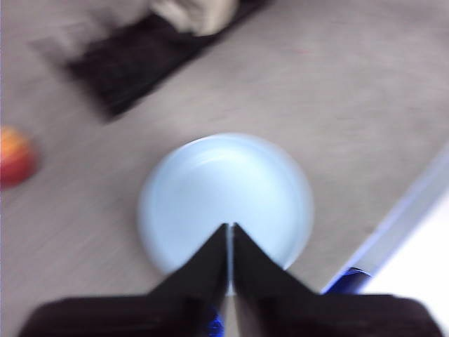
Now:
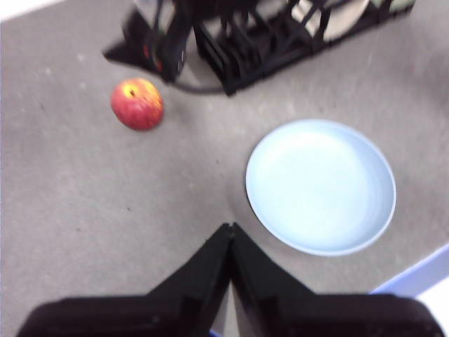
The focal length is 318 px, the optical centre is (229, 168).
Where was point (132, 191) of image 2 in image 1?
[16, 262]
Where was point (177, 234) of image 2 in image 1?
hidden
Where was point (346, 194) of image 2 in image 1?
[258, 211]
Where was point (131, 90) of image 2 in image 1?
out of view
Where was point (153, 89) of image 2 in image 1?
[16, 135]
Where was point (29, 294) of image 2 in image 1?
out of view
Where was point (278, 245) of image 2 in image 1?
hidden
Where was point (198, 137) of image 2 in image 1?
[87, 177]
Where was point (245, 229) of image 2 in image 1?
[155, 277]
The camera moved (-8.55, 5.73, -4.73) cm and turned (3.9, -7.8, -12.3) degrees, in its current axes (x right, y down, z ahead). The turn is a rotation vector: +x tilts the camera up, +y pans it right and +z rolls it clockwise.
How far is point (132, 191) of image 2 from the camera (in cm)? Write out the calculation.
Match in image 1: (16, 262)
Lens distortion: small
Corrected for the turn = (16, 262) rotated by (-3.9, 7.8, 12.3) degrees = (55, 237)
Disparity in x = 55 − 132 = -77 px
Pixels from centre = 55 − 229 = -174 px
Depth = (focal length × move right − pixels from centre × move ahead) ÷ disparity = (318 × (-8.55) − (-174) × (-4.73)) ÷ (-77) = (-2718.9 − 823.02) ÷ (-77) = -3541.92 ÷ (-77) = 46.0 cm
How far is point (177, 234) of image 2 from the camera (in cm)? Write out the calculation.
Match in image 1: hidden, so can't triangulate
Estimated depth ≈ 43.2 cm
